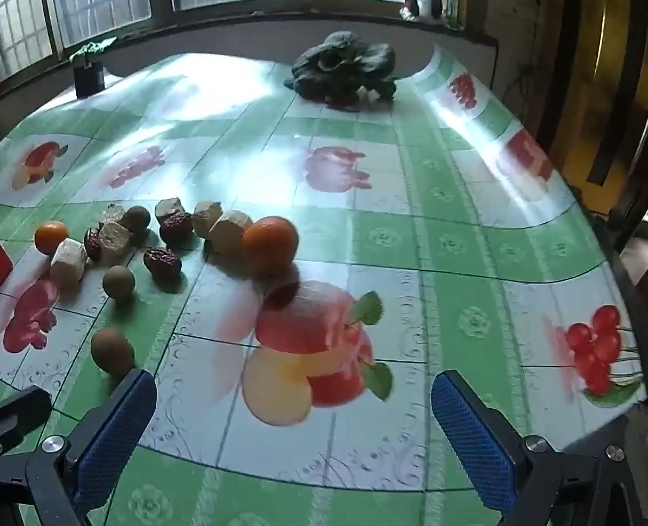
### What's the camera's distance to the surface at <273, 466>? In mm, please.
126 mm

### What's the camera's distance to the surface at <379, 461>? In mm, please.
130 mm

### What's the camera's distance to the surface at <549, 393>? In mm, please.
150 mm

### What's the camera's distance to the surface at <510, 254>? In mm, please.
229 mm

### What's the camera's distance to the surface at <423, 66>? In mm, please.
1110 mm

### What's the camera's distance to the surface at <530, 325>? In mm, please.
183 mm

